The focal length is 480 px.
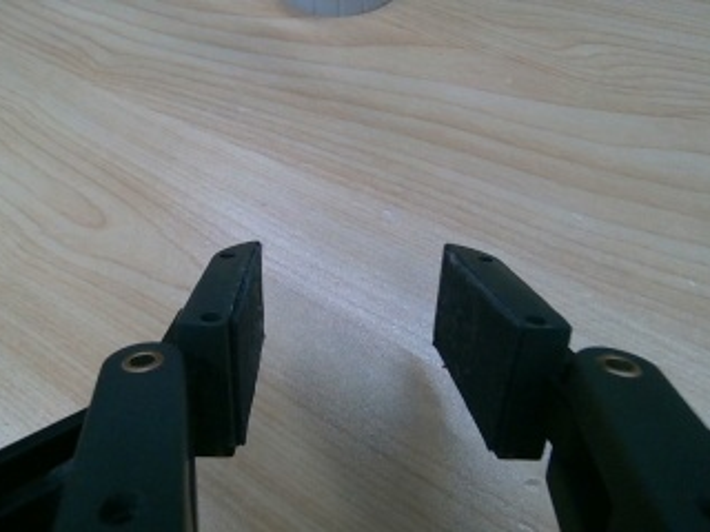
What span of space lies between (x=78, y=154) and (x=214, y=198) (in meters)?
0.05

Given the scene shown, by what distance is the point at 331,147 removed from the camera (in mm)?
159

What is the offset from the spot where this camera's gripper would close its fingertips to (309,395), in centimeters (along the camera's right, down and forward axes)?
(-1.0, 2.5, 0.2)

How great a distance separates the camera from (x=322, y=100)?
0.560 ft

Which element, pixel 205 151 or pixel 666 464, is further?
pixel 205 151

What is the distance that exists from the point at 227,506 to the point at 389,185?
99 mm

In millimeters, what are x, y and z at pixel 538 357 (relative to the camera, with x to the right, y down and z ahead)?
(27, 14, 74)

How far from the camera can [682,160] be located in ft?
0.52

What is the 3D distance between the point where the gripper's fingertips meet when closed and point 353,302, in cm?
1.7

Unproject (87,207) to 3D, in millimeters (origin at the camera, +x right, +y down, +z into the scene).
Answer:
(-83, -18, 143)

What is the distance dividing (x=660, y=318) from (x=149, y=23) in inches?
8.33

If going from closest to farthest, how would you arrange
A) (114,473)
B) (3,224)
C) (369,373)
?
(114,473) < (369,373) < (3,224)

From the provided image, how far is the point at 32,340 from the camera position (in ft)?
0.39

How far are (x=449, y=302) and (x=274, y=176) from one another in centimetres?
7.9

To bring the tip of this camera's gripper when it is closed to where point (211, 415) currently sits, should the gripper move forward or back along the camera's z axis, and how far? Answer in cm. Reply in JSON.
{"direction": "back", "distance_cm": 3.9}

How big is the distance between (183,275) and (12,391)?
0.05 m

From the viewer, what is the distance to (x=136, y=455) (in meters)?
0.05

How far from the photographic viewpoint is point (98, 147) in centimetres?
15.7

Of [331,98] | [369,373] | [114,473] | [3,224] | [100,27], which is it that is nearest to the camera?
[114,473]

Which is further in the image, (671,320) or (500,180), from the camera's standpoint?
(500,180)

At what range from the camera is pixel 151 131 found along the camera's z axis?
6.35 inches

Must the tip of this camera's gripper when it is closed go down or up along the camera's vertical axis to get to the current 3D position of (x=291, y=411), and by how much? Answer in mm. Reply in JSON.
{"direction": "down", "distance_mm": 28}

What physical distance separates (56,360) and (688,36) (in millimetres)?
243

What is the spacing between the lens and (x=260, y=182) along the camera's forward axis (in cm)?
15.0

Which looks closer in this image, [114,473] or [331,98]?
[114,473]

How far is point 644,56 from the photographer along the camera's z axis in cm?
18.7

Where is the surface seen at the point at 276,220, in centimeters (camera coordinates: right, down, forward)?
(-2.4, -1.4, 14.2)
